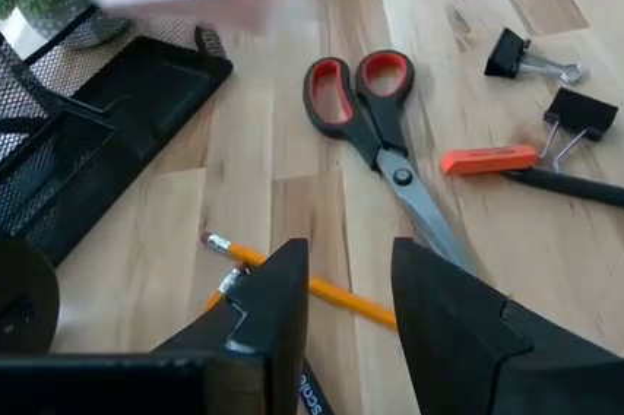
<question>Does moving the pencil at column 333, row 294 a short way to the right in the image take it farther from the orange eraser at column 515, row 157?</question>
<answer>No</answer>
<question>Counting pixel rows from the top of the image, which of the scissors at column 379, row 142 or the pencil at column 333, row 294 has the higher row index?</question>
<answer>The pencil</answer>
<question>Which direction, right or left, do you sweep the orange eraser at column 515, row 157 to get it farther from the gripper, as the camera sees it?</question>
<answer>Right</answer>
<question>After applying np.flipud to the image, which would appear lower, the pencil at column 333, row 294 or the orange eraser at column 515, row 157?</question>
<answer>The orange eraser</answer>
